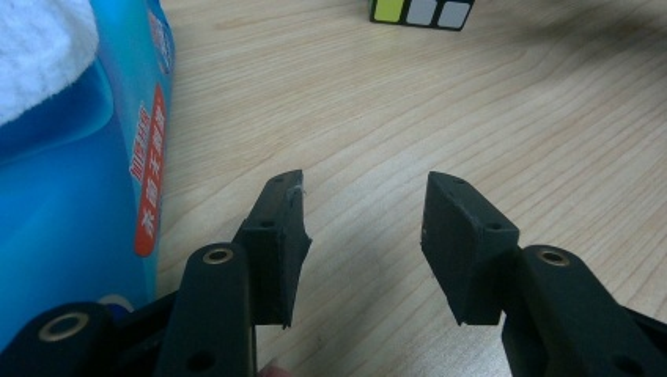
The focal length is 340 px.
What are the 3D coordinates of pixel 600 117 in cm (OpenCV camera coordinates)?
(13.5, -3.7, 17.2)

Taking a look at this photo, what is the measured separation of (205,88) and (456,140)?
0.118m

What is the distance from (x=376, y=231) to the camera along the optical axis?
0.127 meters

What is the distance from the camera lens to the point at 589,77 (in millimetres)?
189

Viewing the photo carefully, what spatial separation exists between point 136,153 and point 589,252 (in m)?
0.160

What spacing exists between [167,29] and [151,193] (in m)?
0.100

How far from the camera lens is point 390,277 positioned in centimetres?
11.8

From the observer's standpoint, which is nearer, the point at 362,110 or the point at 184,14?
the point at 362,110

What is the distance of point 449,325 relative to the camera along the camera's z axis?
11.1 centimetres

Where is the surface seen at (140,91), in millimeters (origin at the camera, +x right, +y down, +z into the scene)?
(-58, -29, 102)

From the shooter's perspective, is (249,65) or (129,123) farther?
(249,65)

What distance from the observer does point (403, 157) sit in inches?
5.78

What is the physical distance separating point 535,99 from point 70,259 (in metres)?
0.199

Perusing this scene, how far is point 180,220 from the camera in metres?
0.122

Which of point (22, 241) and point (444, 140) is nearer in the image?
point (22, 241)

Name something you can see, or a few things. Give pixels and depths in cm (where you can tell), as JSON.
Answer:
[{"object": "cube", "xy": [423, 11]}, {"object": "pack", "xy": [70, 165], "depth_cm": 7.1}]

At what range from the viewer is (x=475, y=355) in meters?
0.107

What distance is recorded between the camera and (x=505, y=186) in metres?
0.143
